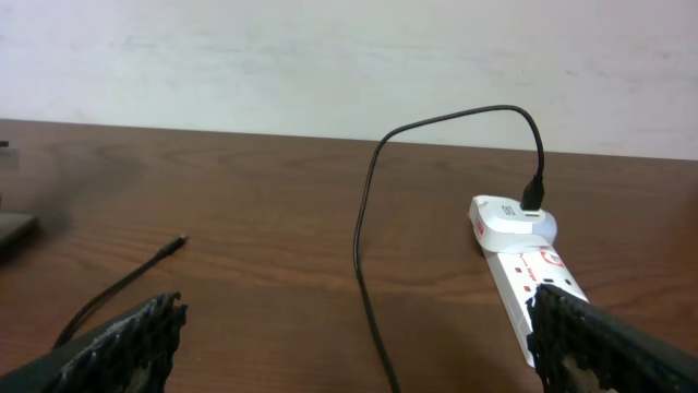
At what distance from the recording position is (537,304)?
0.09 meters

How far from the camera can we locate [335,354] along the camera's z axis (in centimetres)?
26.7

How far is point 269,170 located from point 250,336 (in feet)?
0.91

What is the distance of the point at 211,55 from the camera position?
55.9cm

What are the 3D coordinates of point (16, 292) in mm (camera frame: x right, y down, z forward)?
(-294, 87, 313)

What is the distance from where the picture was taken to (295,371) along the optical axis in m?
0.26

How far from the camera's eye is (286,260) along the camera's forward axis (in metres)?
0.35

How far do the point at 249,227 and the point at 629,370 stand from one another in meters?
0.37

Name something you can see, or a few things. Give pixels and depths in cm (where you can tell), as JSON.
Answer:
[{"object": "charger cable", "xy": [360, 218]}, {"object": "socket", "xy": [524, 257], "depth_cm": 32.8}]

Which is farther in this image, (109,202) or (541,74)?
(541,74)

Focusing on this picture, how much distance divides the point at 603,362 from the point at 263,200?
16.04 inches

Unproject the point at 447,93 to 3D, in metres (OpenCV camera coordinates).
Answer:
(0.162, -0.161, 0.560)

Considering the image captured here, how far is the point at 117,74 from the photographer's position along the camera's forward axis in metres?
0.59

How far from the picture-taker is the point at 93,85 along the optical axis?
60.2 centimetres

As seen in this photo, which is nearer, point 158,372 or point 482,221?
point 158,372

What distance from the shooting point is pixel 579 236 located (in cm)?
40.2

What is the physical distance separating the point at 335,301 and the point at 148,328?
237 millimetres

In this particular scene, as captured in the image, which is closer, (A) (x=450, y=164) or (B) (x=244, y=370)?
(B) (x=244, y=370)
